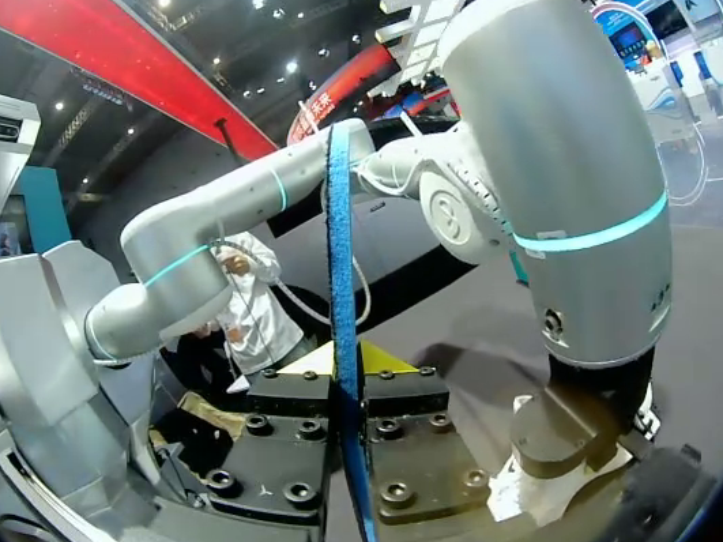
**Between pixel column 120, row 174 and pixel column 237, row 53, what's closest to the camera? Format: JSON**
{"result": "pixel column 237, row 53"}

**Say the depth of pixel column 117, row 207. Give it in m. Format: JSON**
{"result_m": 5.12}

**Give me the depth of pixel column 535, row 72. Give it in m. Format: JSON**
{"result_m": 0.07}

